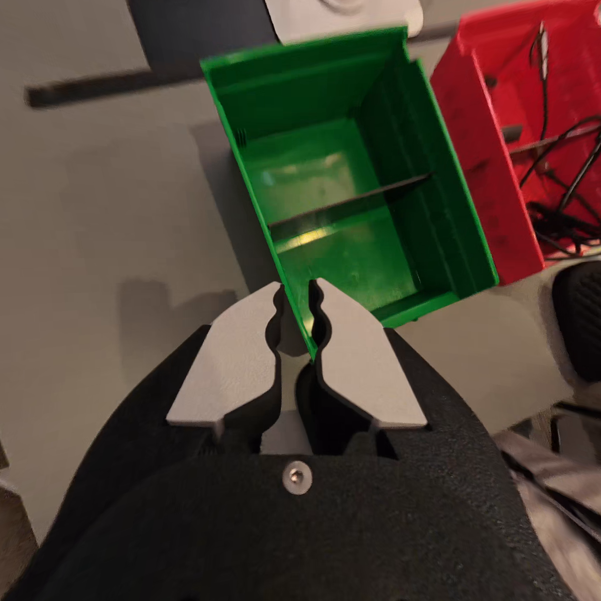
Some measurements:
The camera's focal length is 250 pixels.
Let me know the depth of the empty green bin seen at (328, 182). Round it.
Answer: 13 inches
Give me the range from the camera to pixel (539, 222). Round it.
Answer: 15 inches
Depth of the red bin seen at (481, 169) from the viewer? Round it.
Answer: 12 inches
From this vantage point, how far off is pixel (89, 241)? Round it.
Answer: 11 inches
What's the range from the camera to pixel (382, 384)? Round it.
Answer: 3 inches
